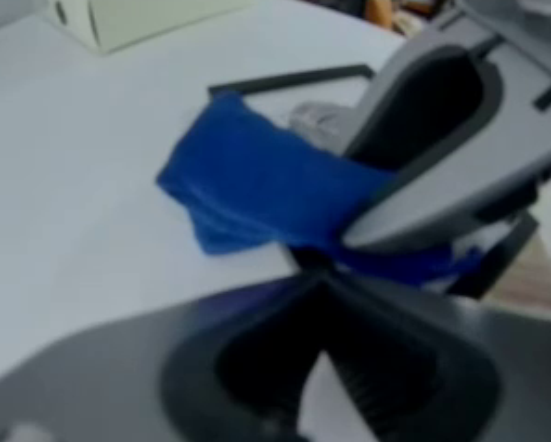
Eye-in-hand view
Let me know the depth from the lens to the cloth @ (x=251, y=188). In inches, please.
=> 4.1 inches
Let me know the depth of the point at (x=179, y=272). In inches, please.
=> 5.2 inches
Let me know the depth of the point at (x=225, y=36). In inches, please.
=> 10.0 inches
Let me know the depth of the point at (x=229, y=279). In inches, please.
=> 5.2 inches
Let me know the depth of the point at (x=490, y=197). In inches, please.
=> 2.8 inches
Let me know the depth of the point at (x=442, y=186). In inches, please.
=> 3.2 inches
